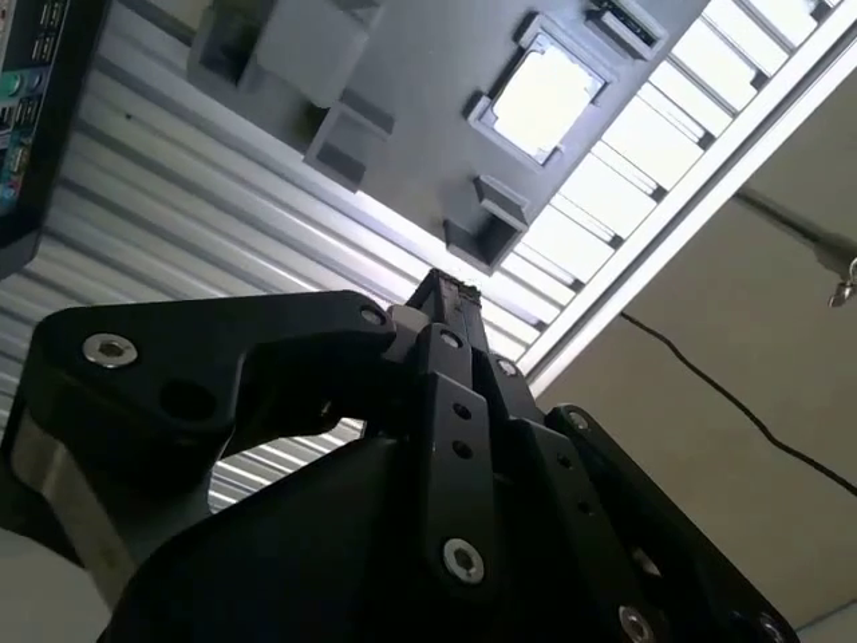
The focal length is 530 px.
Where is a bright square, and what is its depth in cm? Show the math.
Pixel: (545, 98)
Edges: (512, 76), (574, 122)
Apparent span = √((574 − 512)² + (122 − 76)²) = 77 px
True span ≈ 4.2 cm
Distance = focal length × true span ÷ apparent span = 530 × 4.2 ÷ 77 = 28.9 cm
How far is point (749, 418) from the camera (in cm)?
147.9
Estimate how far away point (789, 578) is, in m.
1.968
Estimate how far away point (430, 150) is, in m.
0.315
